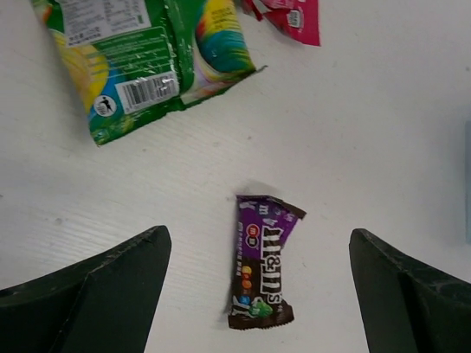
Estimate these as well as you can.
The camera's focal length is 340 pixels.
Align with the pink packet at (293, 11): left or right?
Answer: right
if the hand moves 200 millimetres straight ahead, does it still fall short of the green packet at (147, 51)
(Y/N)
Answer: N
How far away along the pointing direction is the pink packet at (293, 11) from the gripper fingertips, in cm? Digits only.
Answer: 21.6
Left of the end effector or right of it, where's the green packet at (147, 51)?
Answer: left
